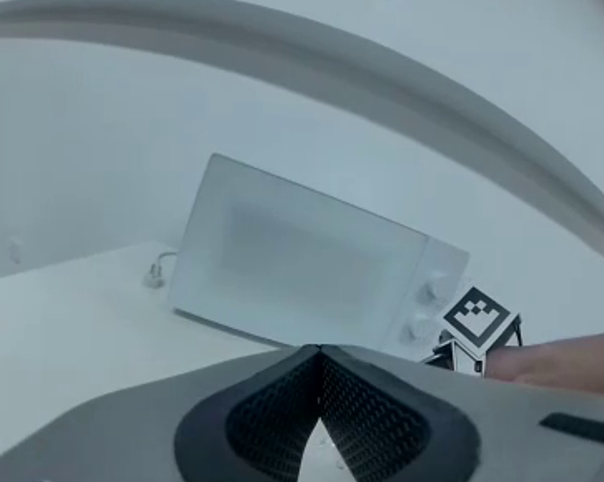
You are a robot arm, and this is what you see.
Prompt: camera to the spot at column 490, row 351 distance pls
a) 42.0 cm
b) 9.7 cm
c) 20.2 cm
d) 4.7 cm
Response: c)

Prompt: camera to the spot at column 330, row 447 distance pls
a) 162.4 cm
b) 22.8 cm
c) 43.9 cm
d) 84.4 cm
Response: b)

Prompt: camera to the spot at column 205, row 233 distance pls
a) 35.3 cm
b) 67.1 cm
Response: a)

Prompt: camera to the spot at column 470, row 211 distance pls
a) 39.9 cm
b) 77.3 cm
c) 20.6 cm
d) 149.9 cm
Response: b)

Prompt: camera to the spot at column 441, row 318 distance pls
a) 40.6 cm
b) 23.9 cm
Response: b)

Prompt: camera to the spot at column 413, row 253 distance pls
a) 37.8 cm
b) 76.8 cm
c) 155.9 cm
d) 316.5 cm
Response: a)

